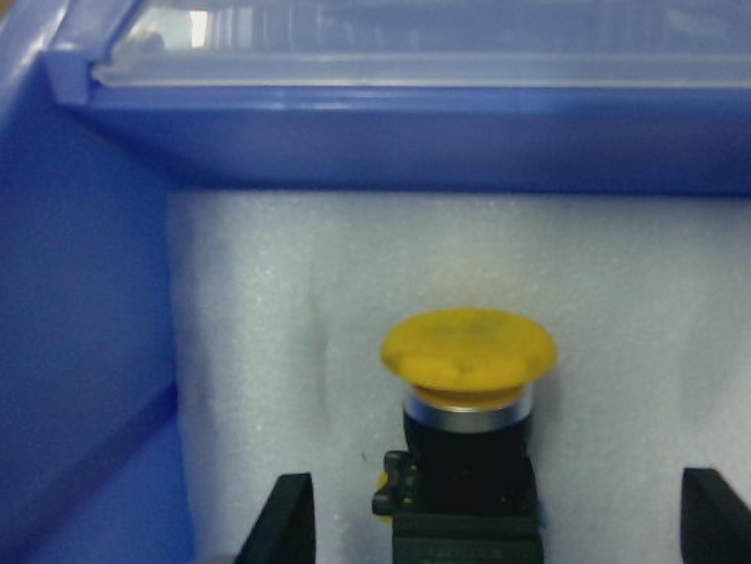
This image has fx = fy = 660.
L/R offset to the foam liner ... Right 2.0 inches
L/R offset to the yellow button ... Left 0.4 inches
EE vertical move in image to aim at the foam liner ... Up
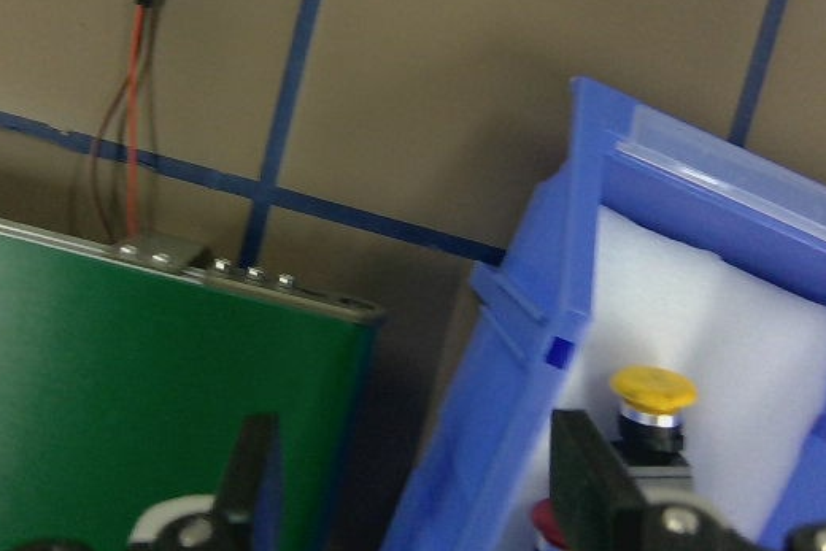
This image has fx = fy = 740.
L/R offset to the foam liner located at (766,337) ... Right 7.6 inches
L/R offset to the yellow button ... Right 4.9 inches
